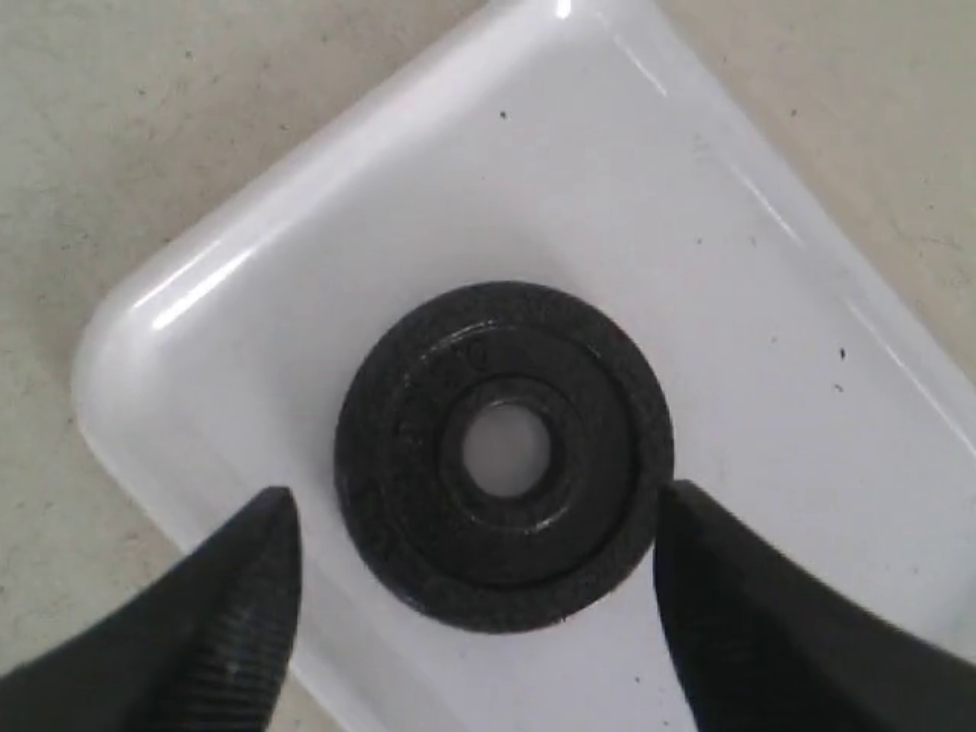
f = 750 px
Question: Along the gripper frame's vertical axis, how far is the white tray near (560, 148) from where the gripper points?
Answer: The TCP, moving up or down in the gripper frame to center on the white tray near (560, 148), needs to go 1.8 inches up.

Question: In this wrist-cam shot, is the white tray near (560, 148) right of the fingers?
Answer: yes

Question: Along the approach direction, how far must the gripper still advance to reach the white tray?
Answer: The axial distance from the jaws to the white tray is 5.1 inches.

